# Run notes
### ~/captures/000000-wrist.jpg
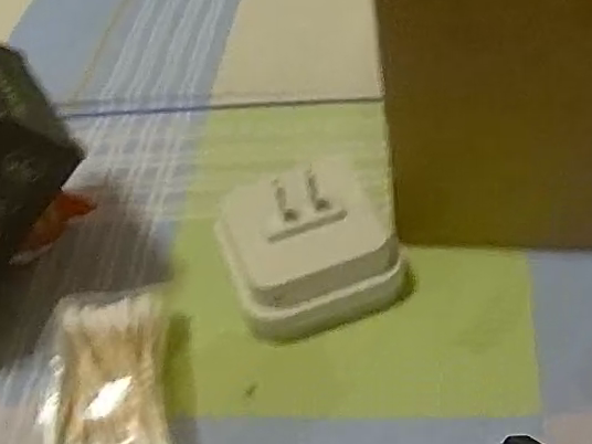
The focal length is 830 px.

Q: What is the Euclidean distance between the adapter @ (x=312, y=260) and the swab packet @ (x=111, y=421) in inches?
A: 3.6 inches
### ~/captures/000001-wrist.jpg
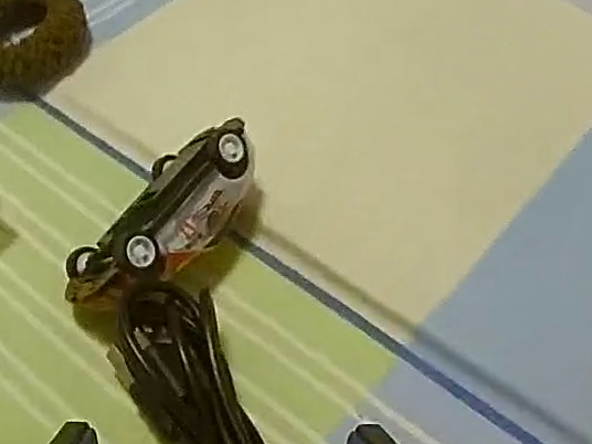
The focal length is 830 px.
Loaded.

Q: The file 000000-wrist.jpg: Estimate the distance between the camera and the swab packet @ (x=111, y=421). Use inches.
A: 11.3 inches
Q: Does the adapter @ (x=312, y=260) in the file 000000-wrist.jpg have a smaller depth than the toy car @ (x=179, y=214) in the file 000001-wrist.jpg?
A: nope
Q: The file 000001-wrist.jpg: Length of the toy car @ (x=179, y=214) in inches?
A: 2.5 inches
